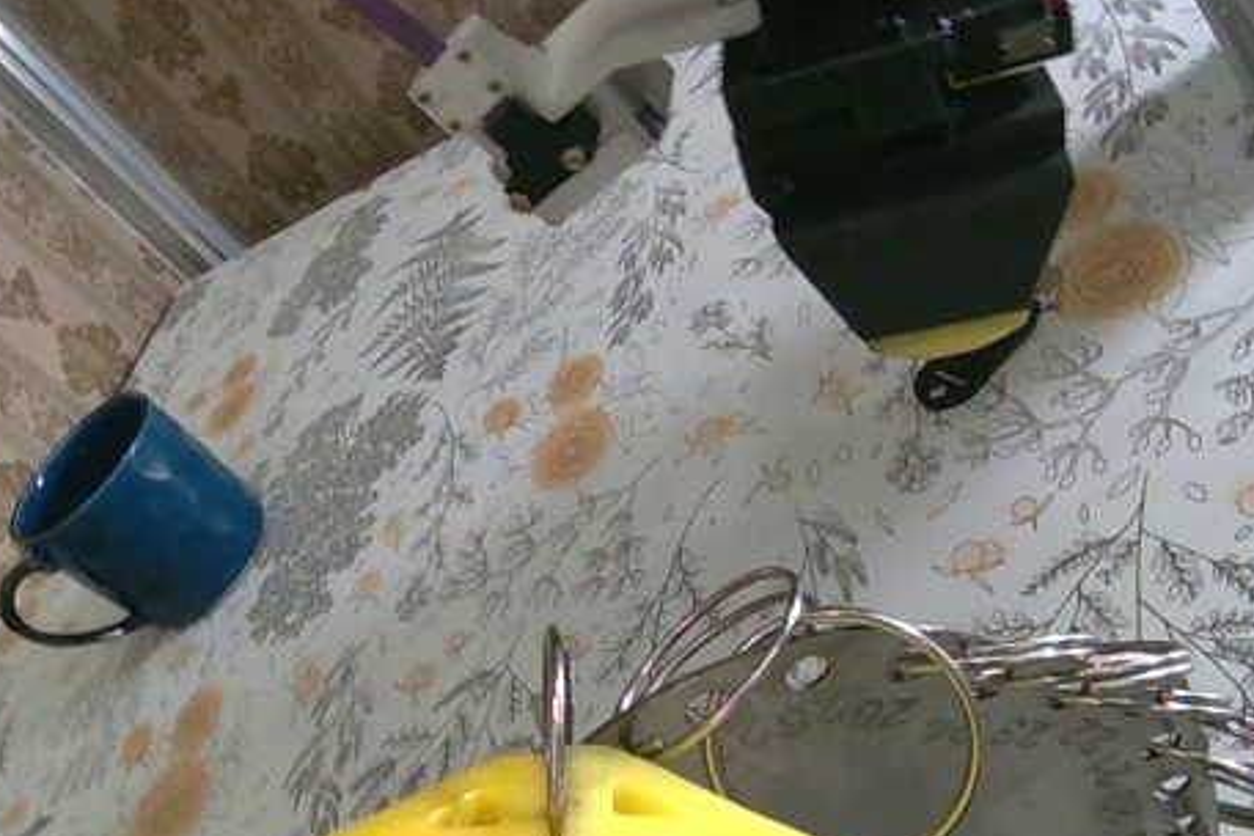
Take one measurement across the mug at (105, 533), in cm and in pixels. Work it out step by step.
Physical size ≈ 11.1 cm
Edge pixels: (39, 467), (193, 621)
Apparent size = √((193 - 39)² + (621 - 467)²) = 218 px
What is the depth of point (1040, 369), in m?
0.32
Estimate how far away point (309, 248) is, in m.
0.76
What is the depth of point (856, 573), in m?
0.31
